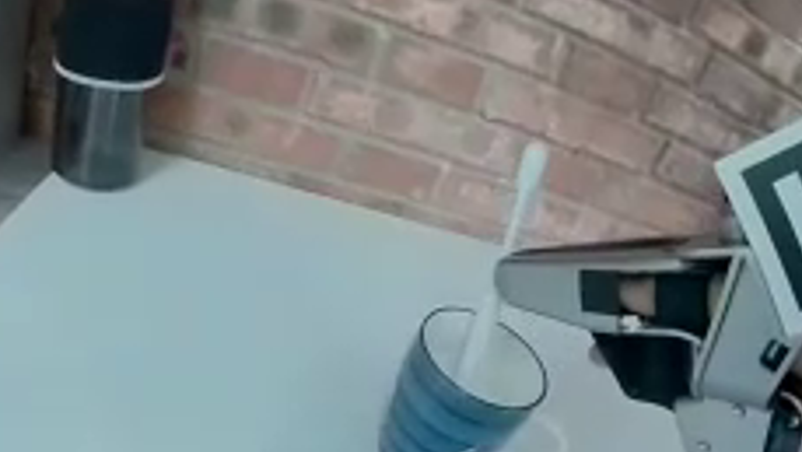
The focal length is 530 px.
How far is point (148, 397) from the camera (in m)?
0.292
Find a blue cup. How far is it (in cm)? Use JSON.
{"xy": [443, 432], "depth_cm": 25.5}
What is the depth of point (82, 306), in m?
0.327
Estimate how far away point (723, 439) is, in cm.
17.7
